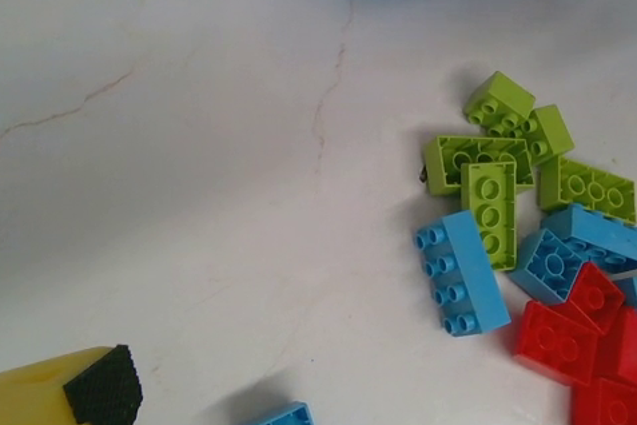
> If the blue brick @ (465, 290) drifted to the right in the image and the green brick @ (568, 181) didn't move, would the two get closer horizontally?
yes
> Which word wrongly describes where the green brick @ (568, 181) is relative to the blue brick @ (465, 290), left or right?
left
